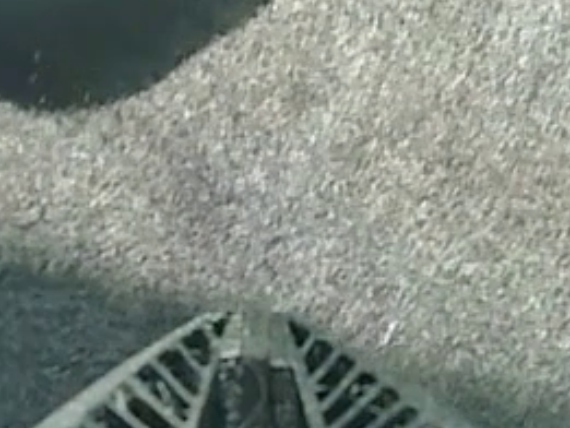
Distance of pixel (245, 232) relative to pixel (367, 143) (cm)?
2.6 centimetres
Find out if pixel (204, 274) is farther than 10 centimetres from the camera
yes
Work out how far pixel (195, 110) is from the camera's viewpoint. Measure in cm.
16.0 centimetres
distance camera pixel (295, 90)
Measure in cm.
16.4 centimetres
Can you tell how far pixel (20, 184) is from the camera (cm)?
15.3 centimetres
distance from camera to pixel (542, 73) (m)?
0.172 metres
